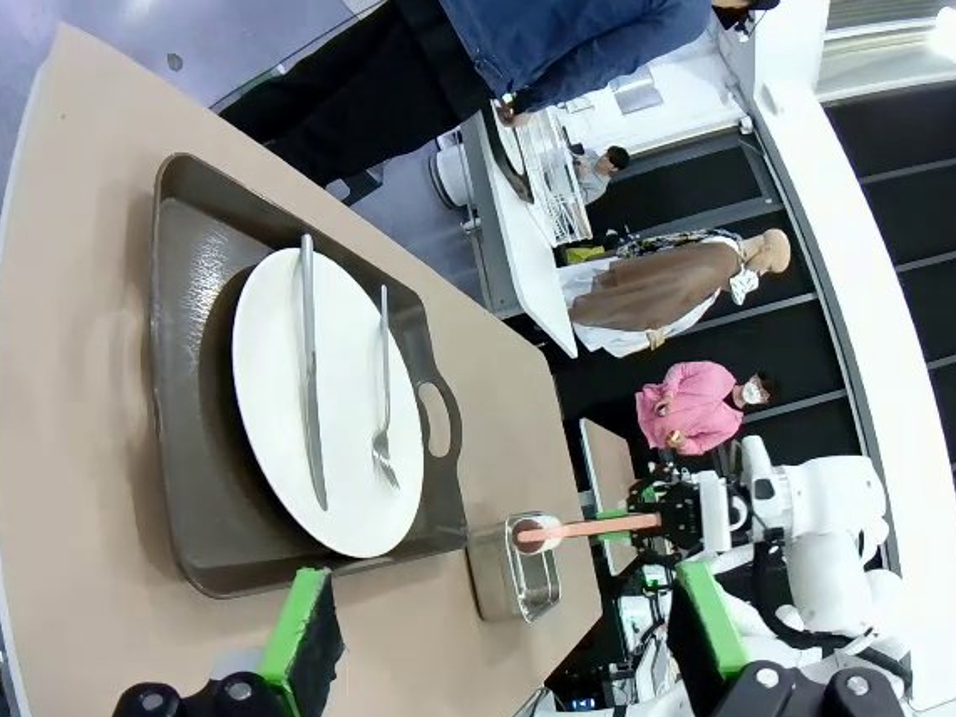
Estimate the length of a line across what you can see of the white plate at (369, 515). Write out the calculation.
True size ~ 24.8 cm
Opposite edges: (277, 254), (378, 556)
Size in the image = sqrt((378 - 277)**2 + (556 - 254)**2) = 318 px
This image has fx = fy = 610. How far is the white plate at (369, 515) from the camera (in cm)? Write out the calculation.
Depth = focal length * true size / size in the image = 610 * 24.8 / 318 = 47.6 cm
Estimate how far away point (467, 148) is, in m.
1.44
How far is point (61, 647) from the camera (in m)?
0.22
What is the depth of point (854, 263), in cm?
383.6
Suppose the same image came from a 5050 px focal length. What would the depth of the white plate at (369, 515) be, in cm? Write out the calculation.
Depth = focal length * true size / size in the image = 5050 * 24.8 / 318 = 393.8 cm
